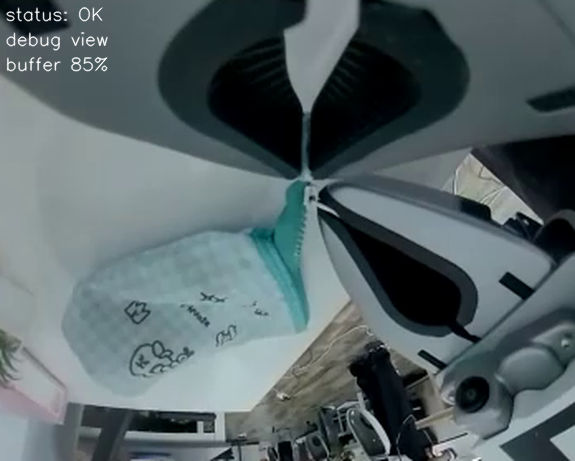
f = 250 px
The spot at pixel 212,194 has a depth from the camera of 14.9 cm.
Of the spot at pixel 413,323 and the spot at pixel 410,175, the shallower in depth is the spot at pixel 413,323.
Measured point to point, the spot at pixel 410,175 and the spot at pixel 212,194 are 12.6 cm apart.
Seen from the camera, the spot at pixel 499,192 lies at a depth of 115.8 cm.
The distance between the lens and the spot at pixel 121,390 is 13.2 cm.
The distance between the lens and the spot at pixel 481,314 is 8.8 cm.
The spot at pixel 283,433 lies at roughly 396.4 cm from the camera.
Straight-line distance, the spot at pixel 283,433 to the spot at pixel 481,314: 562.8 cm.
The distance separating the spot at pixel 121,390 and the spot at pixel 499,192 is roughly 168.7 cm.
